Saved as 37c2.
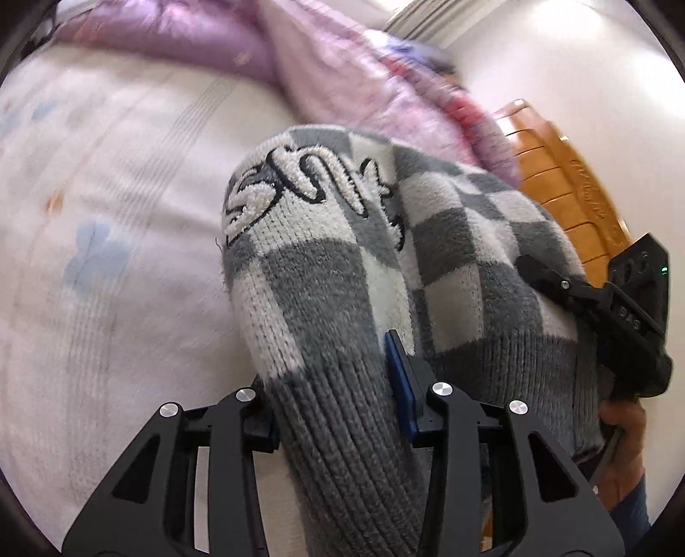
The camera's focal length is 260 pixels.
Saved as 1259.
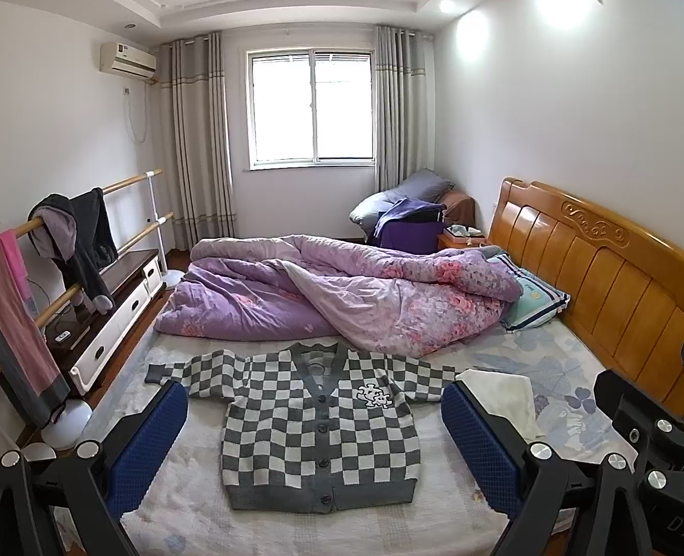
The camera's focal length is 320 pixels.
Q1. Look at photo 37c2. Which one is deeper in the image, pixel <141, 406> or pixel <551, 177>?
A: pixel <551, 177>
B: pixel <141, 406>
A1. A

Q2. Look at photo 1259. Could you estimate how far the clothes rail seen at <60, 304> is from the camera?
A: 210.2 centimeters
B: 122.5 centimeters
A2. B

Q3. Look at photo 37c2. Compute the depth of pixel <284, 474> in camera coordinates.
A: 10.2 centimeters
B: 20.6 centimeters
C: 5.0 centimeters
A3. B

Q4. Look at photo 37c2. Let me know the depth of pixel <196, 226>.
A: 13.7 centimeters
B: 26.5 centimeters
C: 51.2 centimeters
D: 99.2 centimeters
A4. B

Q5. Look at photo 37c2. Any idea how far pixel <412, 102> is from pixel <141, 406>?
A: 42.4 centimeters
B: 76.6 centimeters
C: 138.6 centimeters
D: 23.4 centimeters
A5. B

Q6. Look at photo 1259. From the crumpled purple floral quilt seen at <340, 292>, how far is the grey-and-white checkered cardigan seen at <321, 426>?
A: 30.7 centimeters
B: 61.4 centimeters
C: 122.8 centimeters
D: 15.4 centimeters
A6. B

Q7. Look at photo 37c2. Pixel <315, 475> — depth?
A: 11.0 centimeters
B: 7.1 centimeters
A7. B

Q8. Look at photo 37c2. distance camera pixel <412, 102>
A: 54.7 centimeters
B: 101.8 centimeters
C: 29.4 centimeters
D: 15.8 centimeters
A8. A

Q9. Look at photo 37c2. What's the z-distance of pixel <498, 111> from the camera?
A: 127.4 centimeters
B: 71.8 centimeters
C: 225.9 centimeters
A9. A

